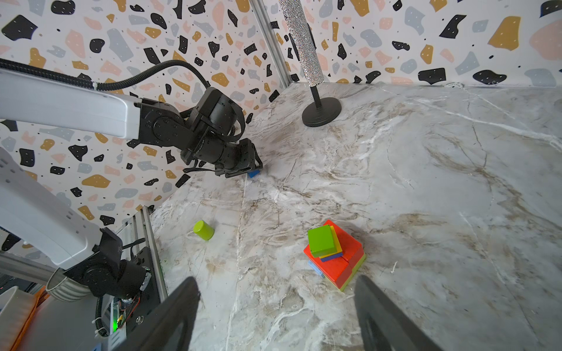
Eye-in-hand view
Operator: To decrease the gap between the green block @ (320, 239) and the lime cylinder @ (203, 230) by moving only the green block @ (320, 239), do I sweep it right or left in the image?
Robot: left
Operator: Would a rule saying the gripper must be to the left of the lime cylinder @ (203, 230), in the camera's view, be satisfied?
Robot: no
Operator: Would it be a mistake to say the lime cylinder @ (203, 230) is farther from the camera than the green block @ (320, 239)?
Robot: no
